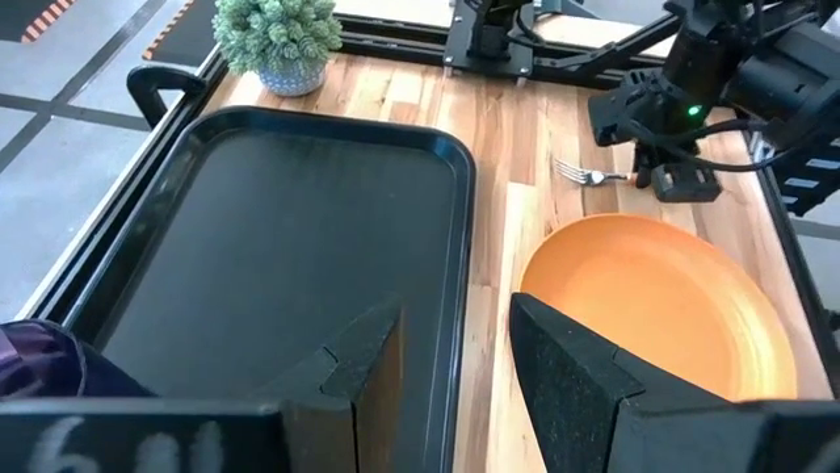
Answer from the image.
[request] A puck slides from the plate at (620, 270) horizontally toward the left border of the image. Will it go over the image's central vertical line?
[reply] Yes.
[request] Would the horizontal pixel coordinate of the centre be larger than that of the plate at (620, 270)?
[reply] No.
